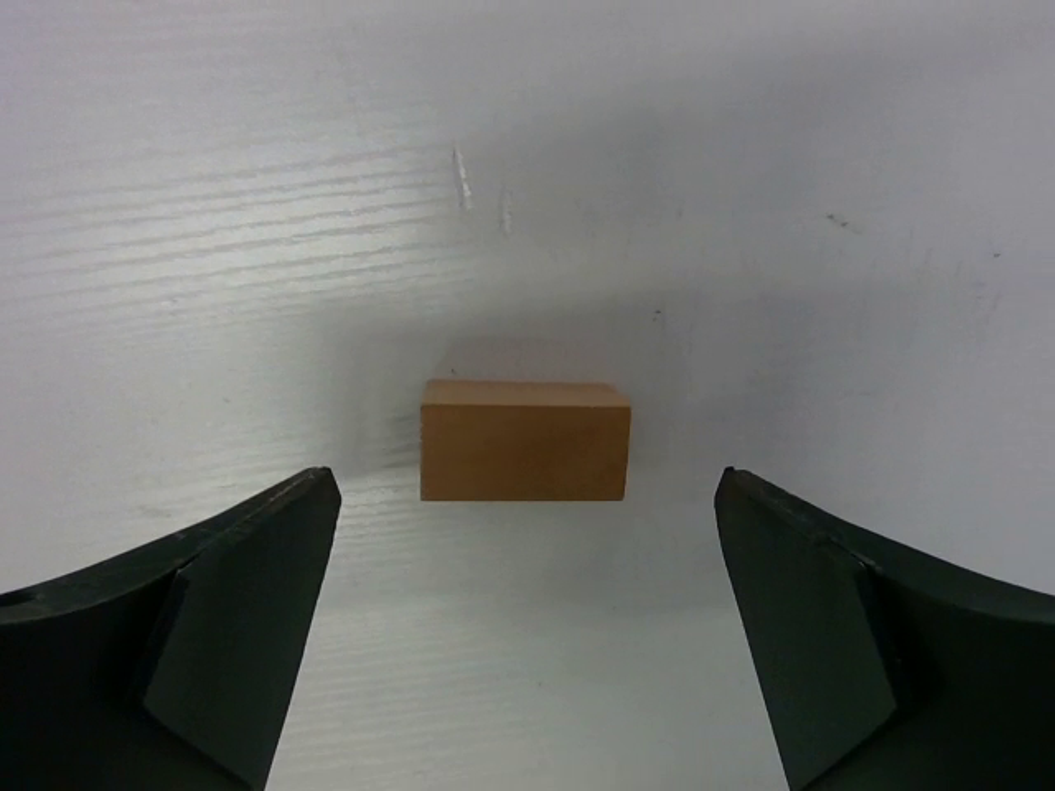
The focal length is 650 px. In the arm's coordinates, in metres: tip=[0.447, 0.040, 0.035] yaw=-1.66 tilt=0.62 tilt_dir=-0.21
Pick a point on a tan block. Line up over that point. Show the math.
Tan block: at (526, 439)
Spot straight below the gripper: (520, 474)
Offset right in the image ≈ 0.002 m
Offset up in the image ≈ 0.009 m
Image right, in the arm's axes = (cos(yaw), sin(yaw)) = (cos(-1.66), sin(-1.66)) = (-0.089, -0.996)
Image up, in the arm's axes = (-sin(yaw), cos(yaw)) = (0.996, -0.089)
Move = offset right × image right + offset up × image up = 0.002 × (-0.089, -0.996) + 0.009 × (0.996, -0.089) = (0.009, -0.003) m
Goal = tip + move = (0.447, 0.040) + (0.009, -0.003) = (0.456, 0.037) m
Length of the move = √(0.009² + (-0.003)²) = 0.009 m
Lined up to begin with (within 0.02 m)? 0.009 < 0.02, so yes
